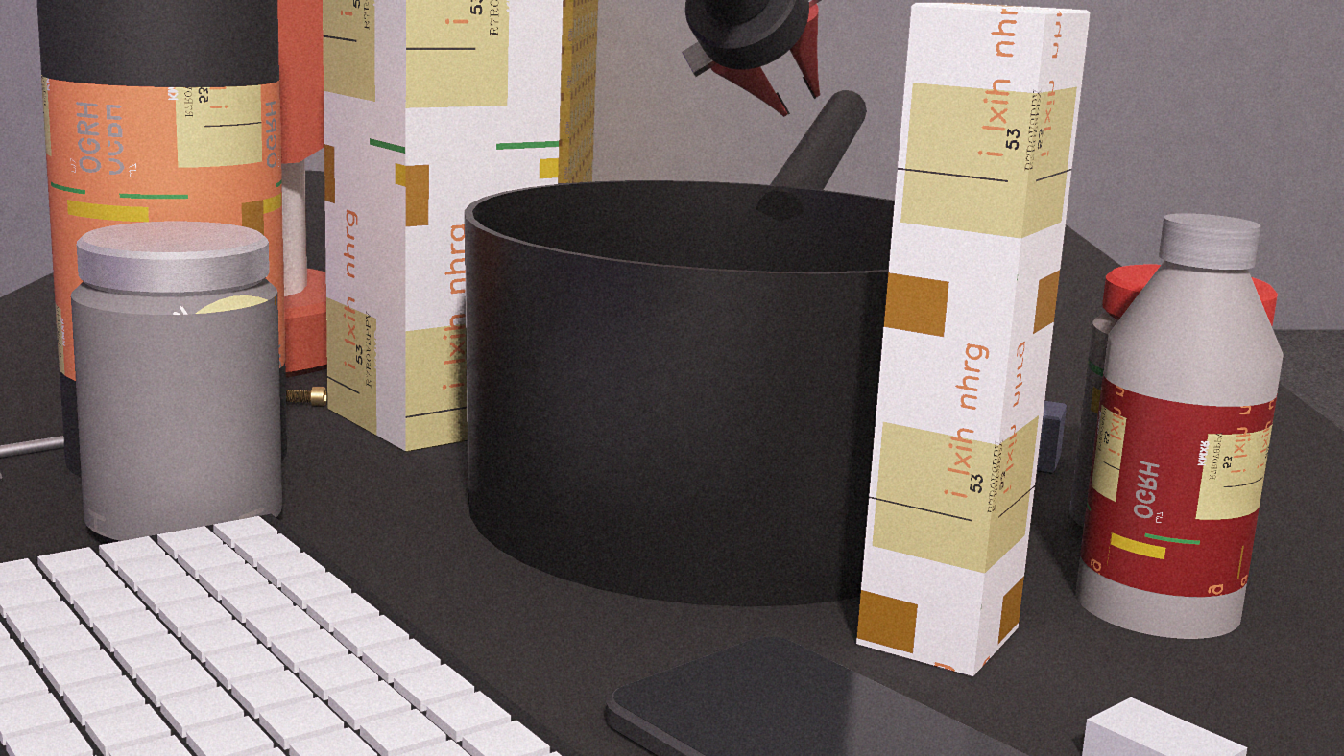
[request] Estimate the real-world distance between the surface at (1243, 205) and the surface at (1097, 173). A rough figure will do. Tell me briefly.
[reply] About 18 inches, straight-line.
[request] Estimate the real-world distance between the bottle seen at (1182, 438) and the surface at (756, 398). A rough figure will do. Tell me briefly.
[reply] About 5 inches, straight-line.
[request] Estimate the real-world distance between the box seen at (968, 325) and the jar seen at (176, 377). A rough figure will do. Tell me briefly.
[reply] About 10 inches, straight-line.
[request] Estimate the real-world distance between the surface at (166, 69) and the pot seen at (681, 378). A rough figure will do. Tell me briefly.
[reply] About 9 inches, straight-line.
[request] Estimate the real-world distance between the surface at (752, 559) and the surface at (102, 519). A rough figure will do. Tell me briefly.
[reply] About 9 inches, straight-line.
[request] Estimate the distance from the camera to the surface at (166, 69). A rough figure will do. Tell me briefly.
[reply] Approximately 22 inches.
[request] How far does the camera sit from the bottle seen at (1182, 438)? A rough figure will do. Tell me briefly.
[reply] 19 inches or so.
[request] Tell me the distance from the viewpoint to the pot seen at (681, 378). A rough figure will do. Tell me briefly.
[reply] Roughly 19 inches.
